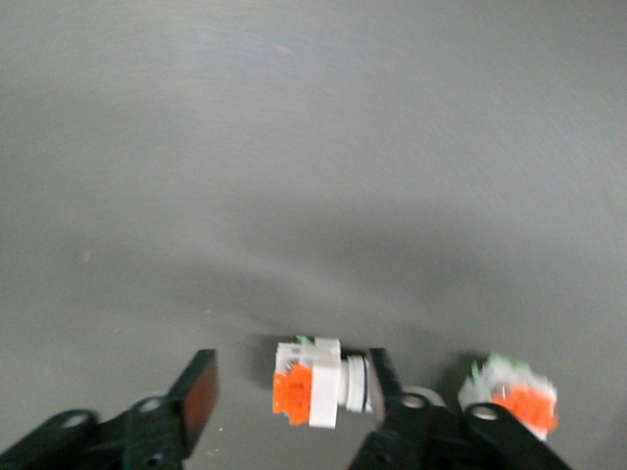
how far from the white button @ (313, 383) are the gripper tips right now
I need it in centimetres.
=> 3.4 cm
